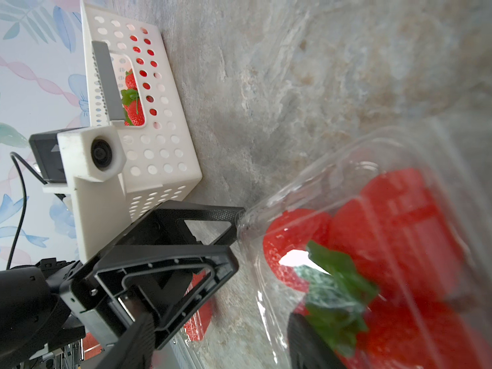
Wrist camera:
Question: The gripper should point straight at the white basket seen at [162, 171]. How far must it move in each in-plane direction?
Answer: left 6.1 cm, up 1.4 cm

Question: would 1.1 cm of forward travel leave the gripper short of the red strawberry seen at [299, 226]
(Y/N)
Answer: Y

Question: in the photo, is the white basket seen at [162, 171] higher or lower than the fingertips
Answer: higher

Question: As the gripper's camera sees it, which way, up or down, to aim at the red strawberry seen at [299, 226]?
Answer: up

